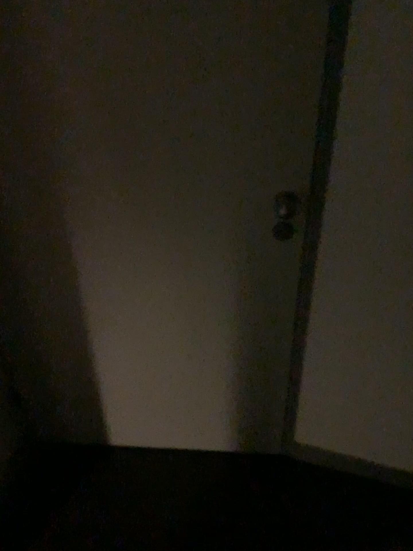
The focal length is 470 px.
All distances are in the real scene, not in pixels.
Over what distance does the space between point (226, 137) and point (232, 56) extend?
0.58 ft

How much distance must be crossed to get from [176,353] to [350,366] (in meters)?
0.54

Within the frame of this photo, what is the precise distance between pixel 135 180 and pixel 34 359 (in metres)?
0.76

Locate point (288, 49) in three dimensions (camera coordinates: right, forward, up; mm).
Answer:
(174, 980, 462)

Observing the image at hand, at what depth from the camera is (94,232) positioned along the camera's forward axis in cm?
126

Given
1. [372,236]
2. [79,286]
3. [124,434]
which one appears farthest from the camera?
[124,434]

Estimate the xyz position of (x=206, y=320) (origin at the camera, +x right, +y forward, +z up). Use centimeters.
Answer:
(0, 140, -15)

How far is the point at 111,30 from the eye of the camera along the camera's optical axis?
3.22 feet

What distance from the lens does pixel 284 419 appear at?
162 centimetres

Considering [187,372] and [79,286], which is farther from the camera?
[187,372]

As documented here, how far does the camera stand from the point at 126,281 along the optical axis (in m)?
1.34

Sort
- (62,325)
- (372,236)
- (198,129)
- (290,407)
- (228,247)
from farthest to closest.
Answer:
(290,407) → (62,325) → (228,247) → (372,236) → (198,129)

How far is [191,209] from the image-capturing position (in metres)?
1.20

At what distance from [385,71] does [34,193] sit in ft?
2.89

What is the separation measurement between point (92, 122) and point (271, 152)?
0.43 meters

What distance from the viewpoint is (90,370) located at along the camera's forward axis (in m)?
1.56

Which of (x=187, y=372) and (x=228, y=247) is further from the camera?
(x=187, y=372)

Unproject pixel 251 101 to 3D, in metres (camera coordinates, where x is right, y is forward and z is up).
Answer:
(0.10, 1.04, 0.38)

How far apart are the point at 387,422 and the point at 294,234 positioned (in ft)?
2.36

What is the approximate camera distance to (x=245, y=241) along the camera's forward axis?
48.7 inches

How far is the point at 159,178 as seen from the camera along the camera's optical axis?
45.7 inches

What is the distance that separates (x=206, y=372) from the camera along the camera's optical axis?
1.52 m

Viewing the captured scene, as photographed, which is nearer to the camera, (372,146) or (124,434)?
(372,146)
